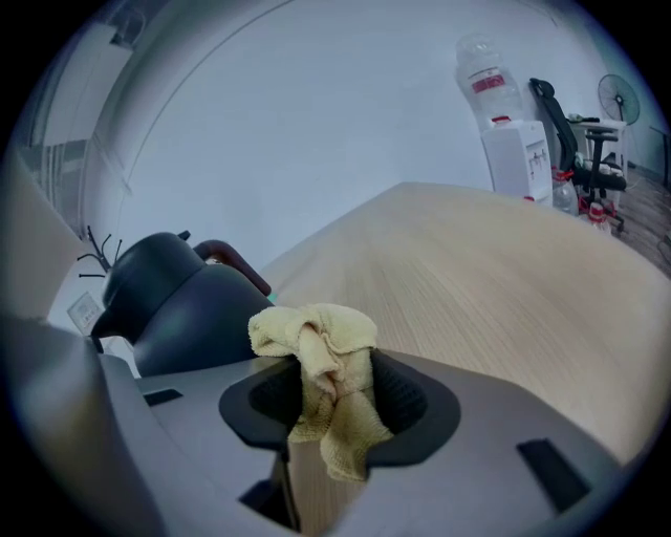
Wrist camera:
spatial distance the cloth at (321, 357) to the spot at pixel (311, 130): 1006 millimetres.
the cloth at (321, 357) depth value: 82 millimetres.
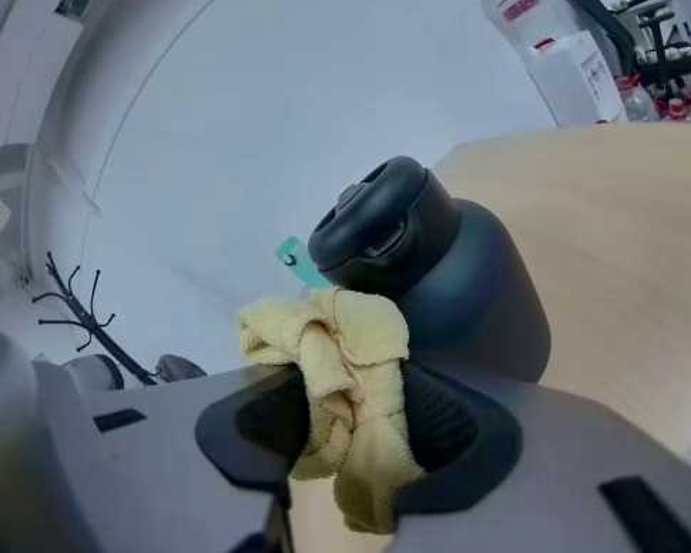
spatial distance the spot at pixel (495, 183) to the spot at pixel (175, 297): 1771 millimetres.
the spot at pixel (342, 81) depth value: 749 millimetres.
